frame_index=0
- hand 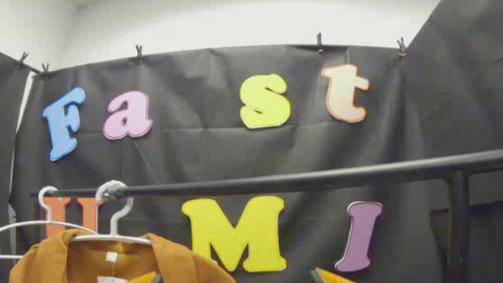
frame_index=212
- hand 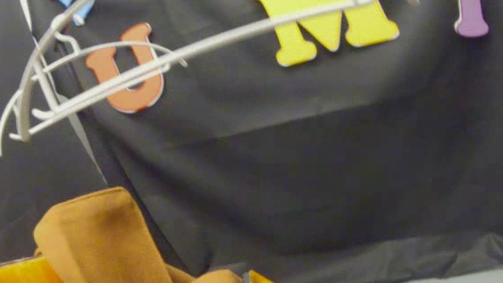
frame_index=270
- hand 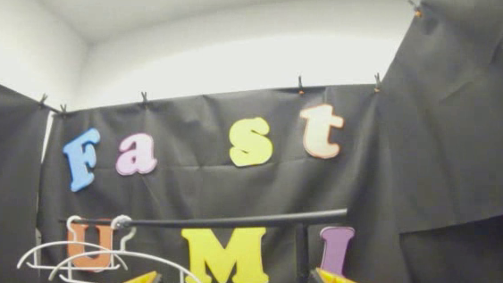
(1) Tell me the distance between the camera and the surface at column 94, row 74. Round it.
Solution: Roughly 2.28m from the viewpoint.
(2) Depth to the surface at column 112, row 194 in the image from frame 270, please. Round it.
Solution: It's about 1.21m away.
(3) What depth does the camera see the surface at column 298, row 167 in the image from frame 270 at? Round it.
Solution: It's roughly 1.23m from the lens.
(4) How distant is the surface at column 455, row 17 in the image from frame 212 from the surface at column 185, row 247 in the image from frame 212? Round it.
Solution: Somewhere around 1.39m.
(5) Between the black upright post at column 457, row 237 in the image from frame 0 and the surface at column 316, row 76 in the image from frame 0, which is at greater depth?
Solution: The surface at column 316, row 76 in the image from frame 0, by depth.
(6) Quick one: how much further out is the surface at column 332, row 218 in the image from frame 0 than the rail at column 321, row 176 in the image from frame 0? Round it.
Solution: 0.71m farther.
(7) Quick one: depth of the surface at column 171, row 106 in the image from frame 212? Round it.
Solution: Its depth is about 0.89m.
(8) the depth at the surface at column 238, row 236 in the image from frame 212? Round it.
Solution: Approximately 1.07m.
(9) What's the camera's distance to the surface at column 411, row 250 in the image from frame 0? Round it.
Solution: The surface at column 411, row 250 in the image from frame 0 sits about 0.85m away.
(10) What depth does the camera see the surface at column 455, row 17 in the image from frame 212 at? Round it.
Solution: It's about 0.57m away.
